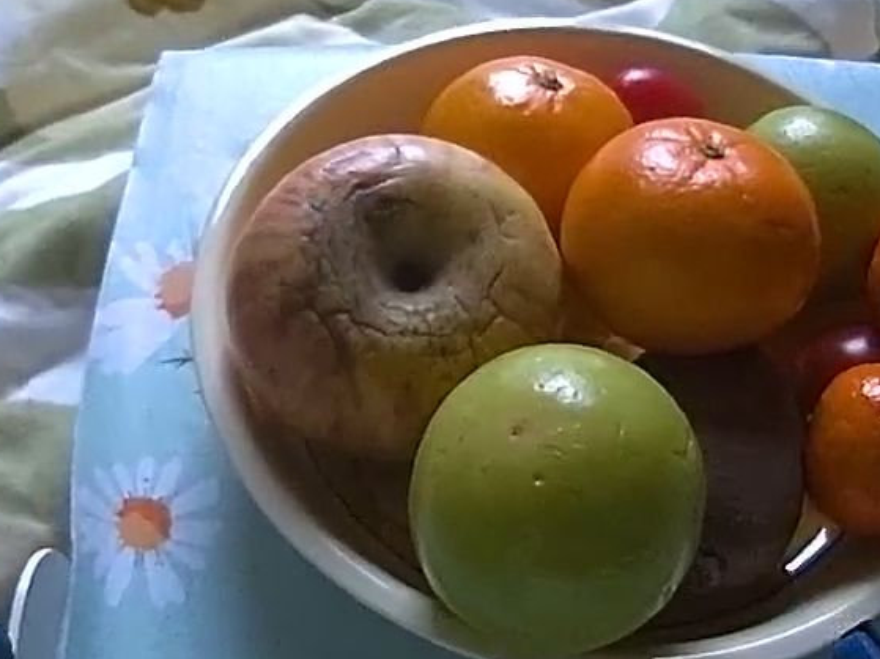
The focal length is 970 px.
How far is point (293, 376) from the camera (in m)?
0.187
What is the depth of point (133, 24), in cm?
61.0
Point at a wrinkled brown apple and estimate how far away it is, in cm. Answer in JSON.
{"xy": [384, 277], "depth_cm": 19.0}
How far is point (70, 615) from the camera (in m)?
0.205
